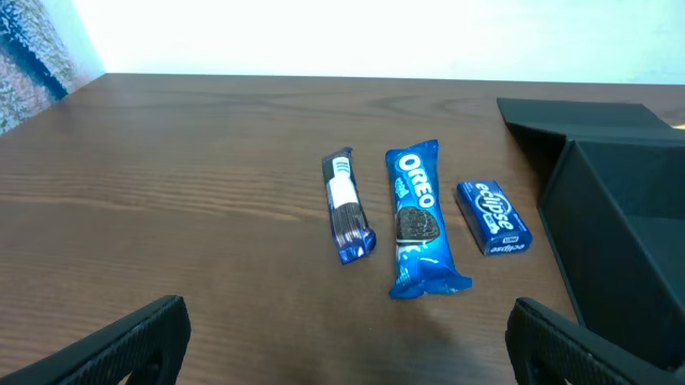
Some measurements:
How far does the arm still need to advance before the fingertips are even with the small blue Eclipse box at pixel (503,235), in centimetres? 17.0
How far apart sideways are the gripper tips and the small blue Eclipse box at pixel (503,235), and in what direction, in centimetres? Count left as positive. -13.1
